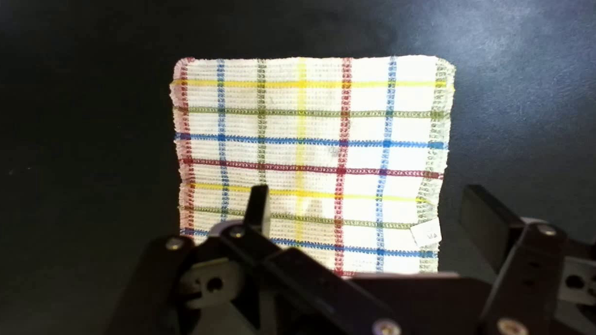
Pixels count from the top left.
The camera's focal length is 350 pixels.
How much distance separates the camera from the small white tag located at (427,233), in millimeters?
359

Now find how far the small white tag located at (427,233) is from the spot at (149,42). In millimeters, please.
353

please estimate depth for the spot at (149,42)
In millimeters, please.
380

Which is more close to camera, the spot at (349,190) or the spot at (33,257)?
spot at (349,190)

Given the spot at (431,64) and the spot at (162,254), return the one closer to the camera.
spot at (162,254)

Guess how far the spot at (500,139) is from the lens. In millimeters, please.
335

How much distance lies between the spot at (162,254) and the spot at (500,139), point to point, in millimeters?
332

From the camera, how far is the spot at (90,36), in millimeters?
392

